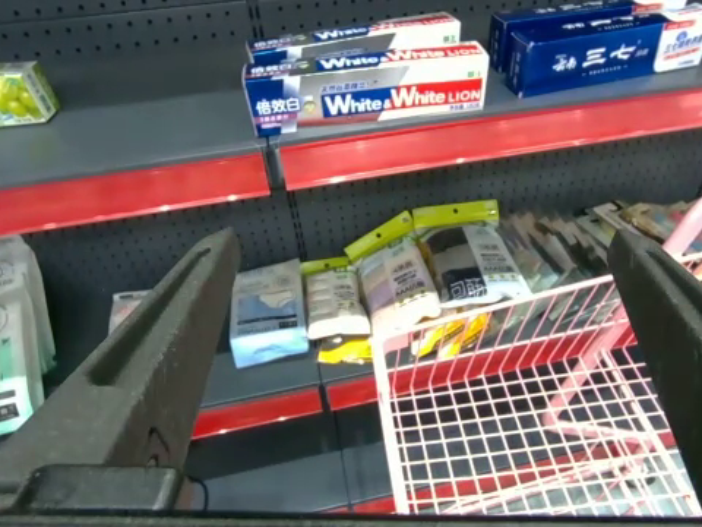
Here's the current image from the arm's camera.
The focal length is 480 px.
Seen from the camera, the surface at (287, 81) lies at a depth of 42.8 centimeters.
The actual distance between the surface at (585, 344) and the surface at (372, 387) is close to 35.6 centimeters.
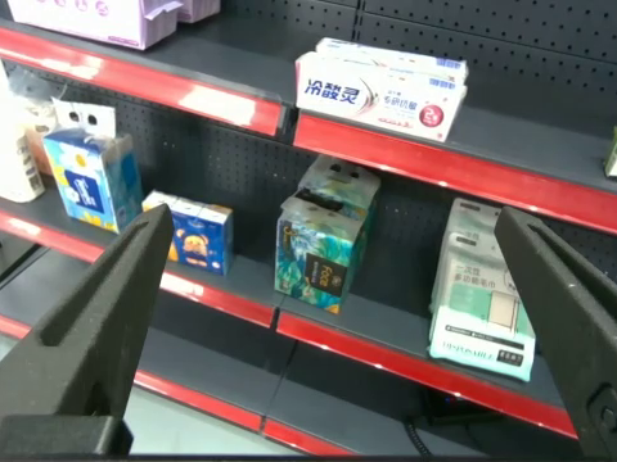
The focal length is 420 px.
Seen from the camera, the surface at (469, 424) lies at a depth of 102.4 centimeters.
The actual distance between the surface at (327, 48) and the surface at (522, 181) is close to 29.3 centimeters.
